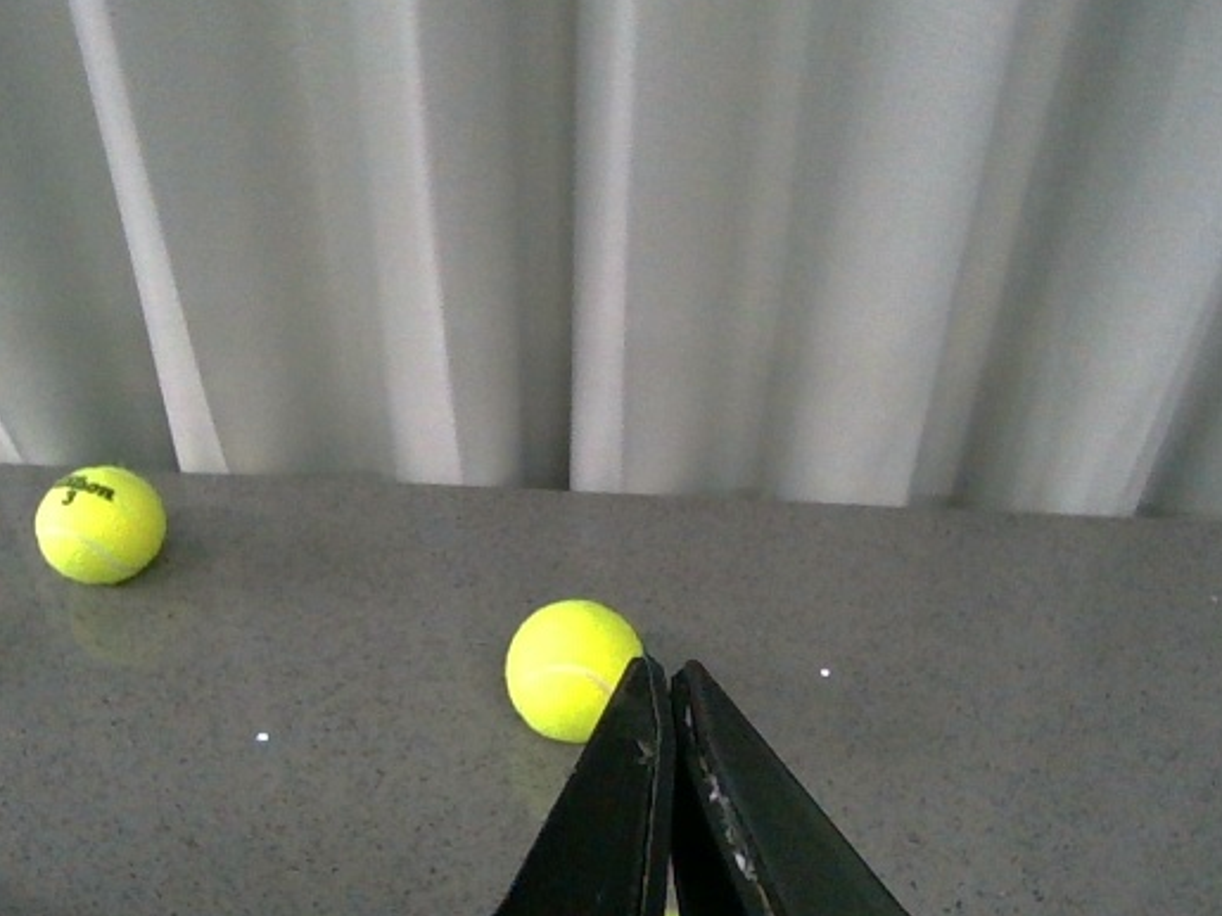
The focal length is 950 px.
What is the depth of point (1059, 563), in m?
0.592
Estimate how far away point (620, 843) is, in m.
0.071
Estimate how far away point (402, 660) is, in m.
0.512
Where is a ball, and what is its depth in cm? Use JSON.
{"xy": [100, 523], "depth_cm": 53.0}
